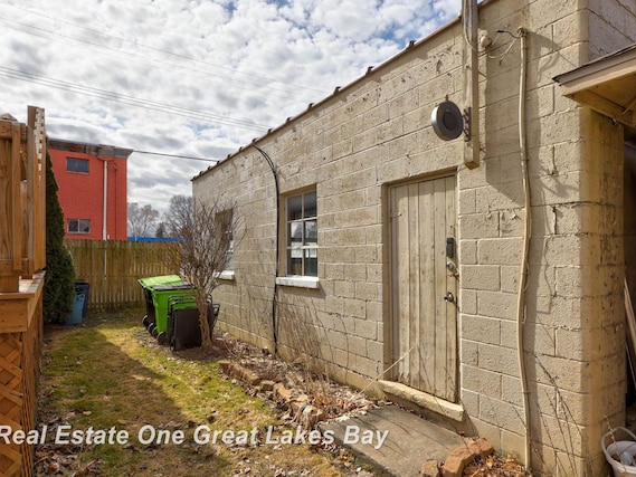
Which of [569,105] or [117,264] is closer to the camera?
[569,105]

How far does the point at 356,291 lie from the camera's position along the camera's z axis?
490cm

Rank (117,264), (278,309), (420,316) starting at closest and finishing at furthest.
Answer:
(420,316)
(278,309)
(117,264)

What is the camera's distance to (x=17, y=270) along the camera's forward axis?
2720mm

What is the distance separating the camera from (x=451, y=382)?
12.6 feet

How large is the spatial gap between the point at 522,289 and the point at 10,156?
3757 millimetres

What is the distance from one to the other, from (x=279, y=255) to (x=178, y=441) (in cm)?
322

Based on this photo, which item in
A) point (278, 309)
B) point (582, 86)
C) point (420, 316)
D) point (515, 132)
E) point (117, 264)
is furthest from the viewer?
point (117, 264)

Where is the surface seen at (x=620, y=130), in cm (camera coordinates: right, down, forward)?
(235, -84, 312)

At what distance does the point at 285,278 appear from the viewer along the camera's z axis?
6.30 m

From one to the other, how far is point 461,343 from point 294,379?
2307 millimetres

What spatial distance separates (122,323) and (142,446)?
6.86 m

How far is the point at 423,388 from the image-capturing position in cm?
412

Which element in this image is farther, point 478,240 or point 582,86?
point 478,240

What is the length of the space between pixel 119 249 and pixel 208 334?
6253 millimetres

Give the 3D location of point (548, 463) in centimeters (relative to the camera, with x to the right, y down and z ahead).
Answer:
(171, 167, 299)

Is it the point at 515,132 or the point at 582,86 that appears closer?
the point at 582,86

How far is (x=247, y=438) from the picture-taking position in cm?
393

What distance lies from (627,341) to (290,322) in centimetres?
415

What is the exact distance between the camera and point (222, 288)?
8655 mm

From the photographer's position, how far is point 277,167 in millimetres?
6650

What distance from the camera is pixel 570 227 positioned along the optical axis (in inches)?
113

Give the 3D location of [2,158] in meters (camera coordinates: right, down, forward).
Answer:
(-2.08, -0.53, 2.68)
